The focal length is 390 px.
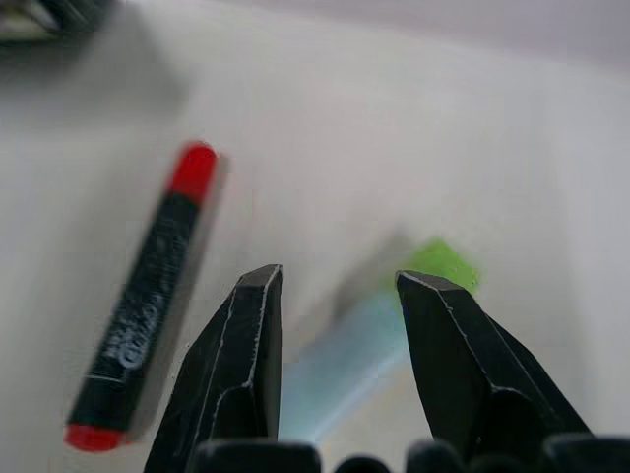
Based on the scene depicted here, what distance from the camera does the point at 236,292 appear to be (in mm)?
78

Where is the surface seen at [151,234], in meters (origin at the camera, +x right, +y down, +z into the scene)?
(-0.062, -0.001, 0.151)

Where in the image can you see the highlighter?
(368,346)

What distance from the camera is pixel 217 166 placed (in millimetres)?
184

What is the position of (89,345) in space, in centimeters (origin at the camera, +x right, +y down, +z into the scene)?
(-8.2, 4.0, 14.2)

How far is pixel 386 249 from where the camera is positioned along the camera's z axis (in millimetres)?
165

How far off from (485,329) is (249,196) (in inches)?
5.03

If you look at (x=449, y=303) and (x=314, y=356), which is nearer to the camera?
(x=449, y=303)

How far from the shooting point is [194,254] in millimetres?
162

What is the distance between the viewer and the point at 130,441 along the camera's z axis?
5.12 inches

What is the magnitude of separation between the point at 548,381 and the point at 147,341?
0.121 m

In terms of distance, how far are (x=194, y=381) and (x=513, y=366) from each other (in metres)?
0.051

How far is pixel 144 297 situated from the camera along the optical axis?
0.459ft

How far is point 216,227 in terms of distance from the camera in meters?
0.169

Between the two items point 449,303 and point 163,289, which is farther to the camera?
point 163,289

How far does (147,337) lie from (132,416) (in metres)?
0.025

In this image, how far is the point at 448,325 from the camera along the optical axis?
7.2 cm

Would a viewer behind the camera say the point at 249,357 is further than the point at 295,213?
No
